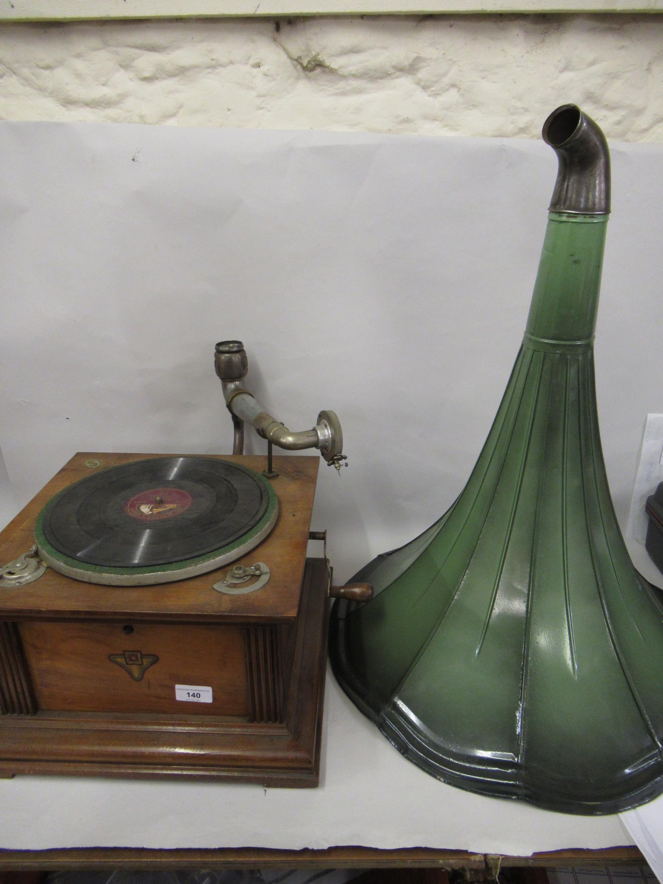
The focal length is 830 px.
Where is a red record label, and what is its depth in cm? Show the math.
Location: (159, 504)
Edge pixels: (126, 509), (193, 499)
Size in pixels = sqrt((193 - 126)^2 + (509 - 499)^2) = 68 px
Real size ≈ 7.8 cm
Distance from the camera = focal length * real size / size in pixels = 830 * 7.8 / 68 = 95.2 cm
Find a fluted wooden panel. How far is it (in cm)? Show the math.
Location: (265, 674)
Edge pixels: (262, 626), (268, 721)
Size in pixels = sqrt((268 - 262)^2 + (721 - 626)^2) = 95 px
Real size ≈ 9.9 cm
Distance from the camera = focal length * real size / size in pixels = 830 * 9.9 / 95 = 86.5 cm
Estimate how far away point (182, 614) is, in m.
0.818
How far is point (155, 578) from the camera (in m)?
0.850
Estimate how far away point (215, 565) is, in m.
0.875
